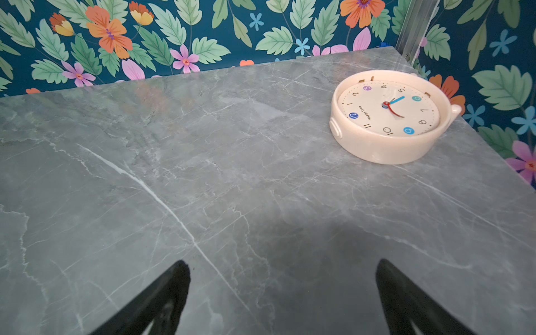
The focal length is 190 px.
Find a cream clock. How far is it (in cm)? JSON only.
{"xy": [391, 113], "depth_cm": 21.2}
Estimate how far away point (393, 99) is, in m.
0.225
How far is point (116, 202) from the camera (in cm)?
21.1
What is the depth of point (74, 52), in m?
0.381
